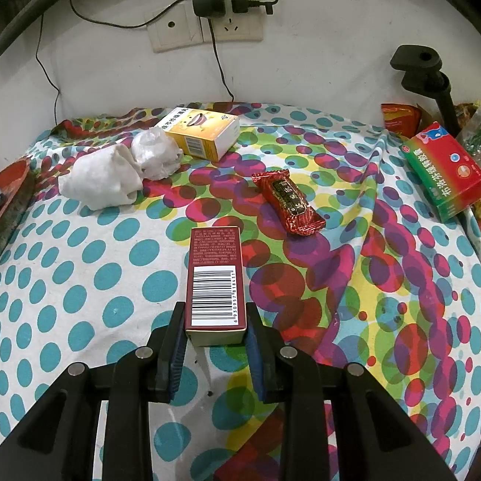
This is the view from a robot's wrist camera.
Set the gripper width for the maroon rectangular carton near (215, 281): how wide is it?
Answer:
2.8 cm or so.
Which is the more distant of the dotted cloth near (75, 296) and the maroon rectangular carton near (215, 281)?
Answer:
It would be the dotted cloth.
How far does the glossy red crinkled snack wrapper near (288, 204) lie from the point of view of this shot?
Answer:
Looks like 15.1 cm.
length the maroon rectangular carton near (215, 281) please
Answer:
close to 6.5 cm
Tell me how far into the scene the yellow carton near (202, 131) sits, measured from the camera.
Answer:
About 20.5 cm from the camera.
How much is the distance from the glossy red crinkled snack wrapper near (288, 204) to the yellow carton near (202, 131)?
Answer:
Approximately 12.0 cm.
